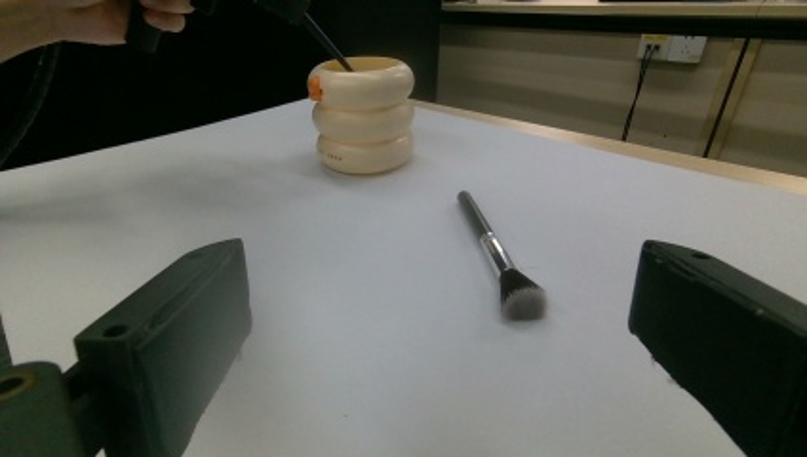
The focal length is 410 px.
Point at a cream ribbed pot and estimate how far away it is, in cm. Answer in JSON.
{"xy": [364, 119], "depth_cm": 38.1}
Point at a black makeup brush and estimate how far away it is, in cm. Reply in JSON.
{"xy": [490, 250], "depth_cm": 28.1}
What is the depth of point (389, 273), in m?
0.278
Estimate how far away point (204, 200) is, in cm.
38.1
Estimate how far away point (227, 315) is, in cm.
7.9
